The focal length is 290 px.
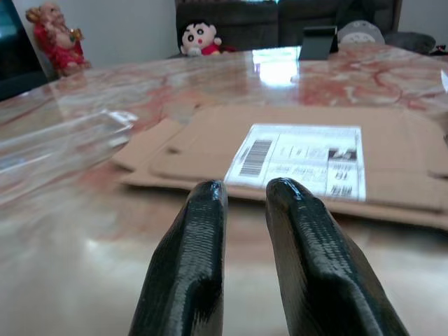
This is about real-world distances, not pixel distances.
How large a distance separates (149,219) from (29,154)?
0.716 ft

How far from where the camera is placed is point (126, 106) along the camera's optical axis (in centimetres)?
45.5

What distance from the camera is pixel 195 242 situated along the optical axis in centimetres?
6.3

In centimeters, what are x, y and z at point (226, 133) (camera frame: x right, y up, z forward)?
(0.0, 3.5, 28.9)

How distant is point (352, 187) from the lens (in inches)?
7.66

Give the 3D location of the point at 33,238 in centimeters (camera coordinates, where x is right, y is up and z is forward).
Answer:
(-13.5, -4.9, 19.8)

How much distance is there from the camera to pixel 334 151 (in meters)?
0.237

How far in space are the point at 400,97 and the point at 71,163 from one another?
0.403 m

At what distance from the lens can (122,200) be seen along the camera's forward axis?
226 mm

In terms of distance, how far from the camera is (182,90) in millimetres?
501

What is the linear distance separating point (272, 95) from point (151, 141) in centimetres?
21.4

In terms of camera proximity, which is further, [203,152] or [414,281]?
[203,152]

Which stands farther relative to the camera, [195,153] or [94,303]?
[195,153]

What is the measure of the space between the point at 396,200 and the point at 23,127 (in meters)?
0.483

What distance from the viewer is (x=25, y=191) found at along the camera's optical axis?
0.840 ft

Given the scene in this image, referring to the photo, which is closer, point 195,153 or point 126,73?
point 195,153

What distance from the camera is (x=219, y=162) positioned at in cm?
24.0
